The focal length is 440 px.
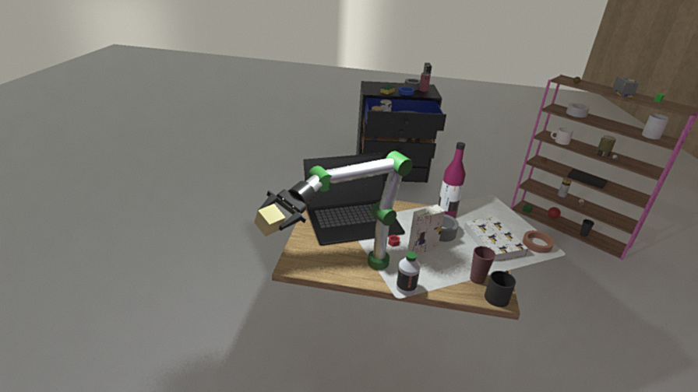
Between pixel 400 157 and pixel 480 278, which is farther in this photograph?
pixel 480 278

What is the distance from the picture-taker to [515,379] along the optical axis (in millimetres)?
1882

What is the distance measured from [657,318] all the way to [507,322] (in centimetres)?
79.3

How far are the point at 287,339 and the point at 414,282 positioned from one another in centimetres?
93.9

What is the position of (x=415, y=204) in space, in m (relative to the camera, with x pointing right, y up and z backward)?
(0.265, -0.033, -1.743)

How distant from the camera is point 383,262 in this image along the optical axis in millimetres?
1380

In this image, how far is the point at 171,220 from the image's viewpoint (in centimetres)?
272.1

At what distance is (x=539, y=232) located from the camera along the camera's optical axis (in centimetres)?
157.7

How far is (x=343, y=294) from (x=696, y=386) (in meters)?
1.61

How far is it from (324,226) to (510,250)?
64.0 cm

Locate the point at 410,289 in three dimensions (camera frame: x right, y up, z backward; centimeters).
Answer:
(18.1, -27.8, -129.8)

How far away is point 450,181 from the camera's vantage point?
1573 millimetres

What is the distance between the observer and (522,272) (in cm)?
247.8

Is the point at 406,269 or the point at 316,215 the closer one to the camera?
the point at 406,269

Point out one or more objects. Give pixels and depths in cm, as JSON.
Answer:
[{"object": "mug", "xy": [498, 292], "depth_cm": 126.1}, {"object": "box", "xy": [425, 229], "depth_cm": 142.4}, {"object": "bottle", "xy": [408, 274], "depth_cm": 126.8}, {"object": "book", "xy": [495, 238], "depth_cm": 152.1}]

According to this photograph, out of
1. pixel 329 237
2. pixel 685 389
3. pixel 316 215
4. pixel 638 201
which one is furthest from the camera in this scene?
pixel 638 201

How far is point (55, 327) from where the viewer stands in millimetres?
1986

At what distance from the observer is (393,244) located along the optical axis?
4.909 feet
